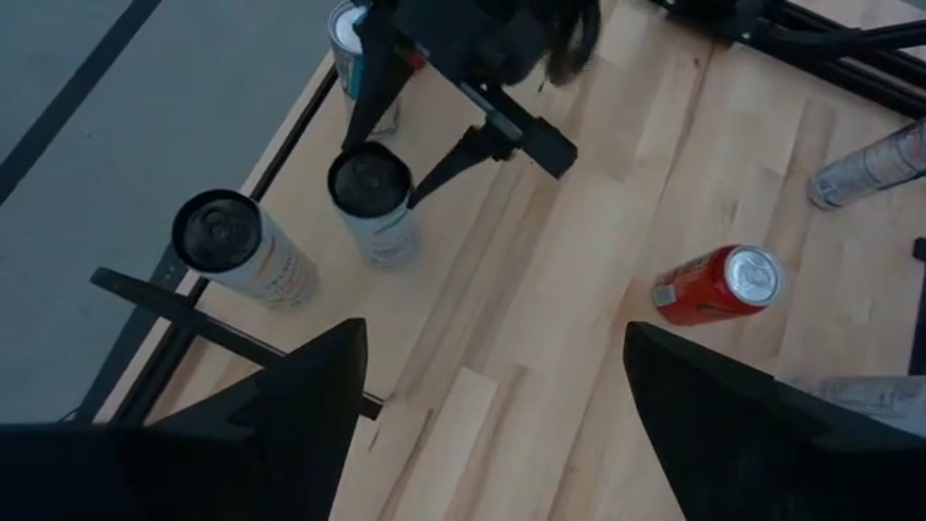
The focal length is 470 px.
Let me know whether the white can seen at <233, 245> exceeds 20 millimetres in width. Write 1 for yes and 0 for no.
1
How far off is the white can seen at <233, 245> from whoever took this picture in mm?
About 287 millimetres from the camera.
